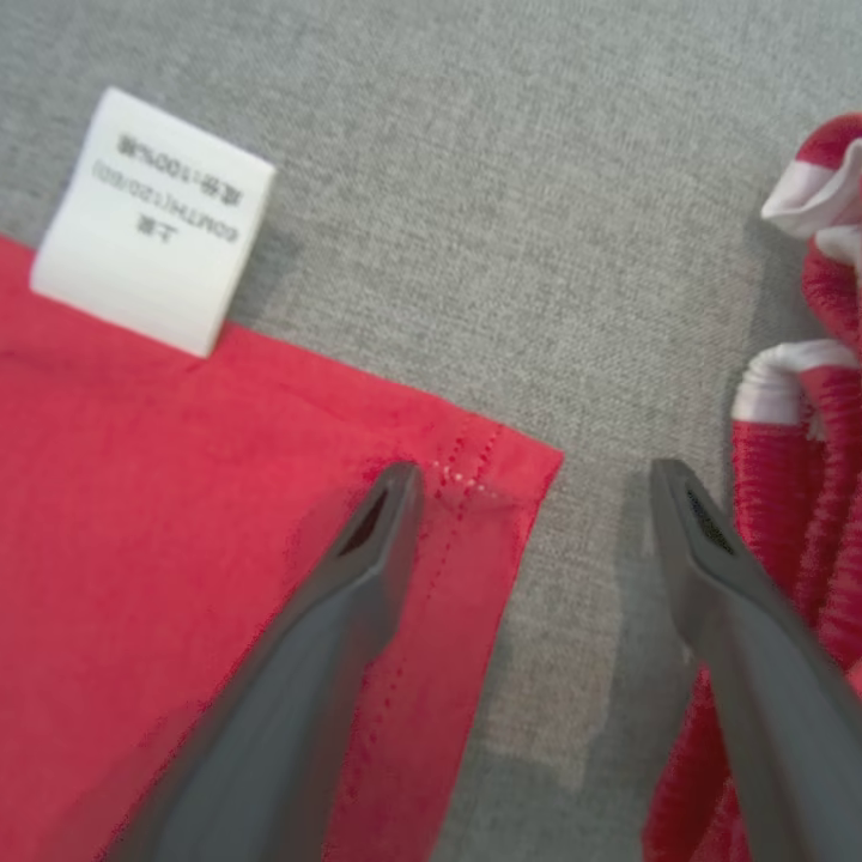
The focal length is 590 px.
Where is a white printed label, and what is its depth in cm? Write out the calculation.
Position in the image: (153, 229)
Edge pixels: (115, 323), (195, 127)
Size in the image = sqrt((195 - 115)^2 + (323 - 127)^2) = 212 px
Real size ≈ 3.1 cm
Distance = focal length * real size / size in the image = 590 * 3.1 / 212 = 8.6 cm
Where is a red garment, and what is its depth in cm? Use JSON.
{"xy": [52, 498], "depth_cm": 8.8}
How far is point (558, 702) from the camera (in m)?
0.104
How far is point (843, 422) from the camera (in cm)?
9.6
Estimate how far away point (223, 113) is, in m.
0.105
